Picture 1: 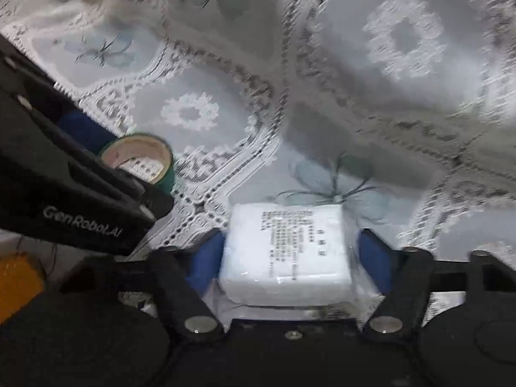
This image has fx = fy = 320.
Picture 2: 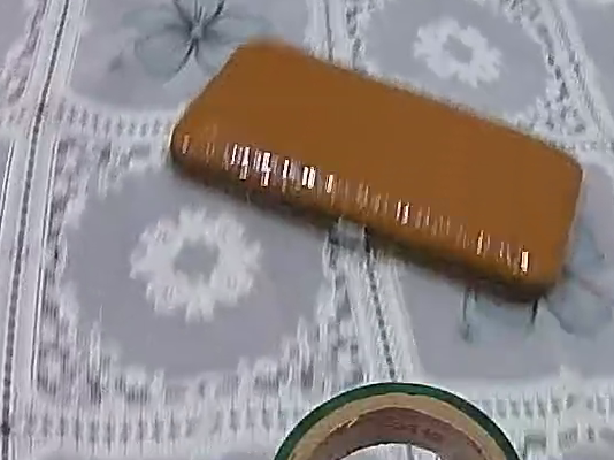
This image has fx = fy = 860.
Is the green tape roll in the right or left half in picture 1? Left
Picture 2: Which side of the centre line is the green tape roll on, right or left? Right
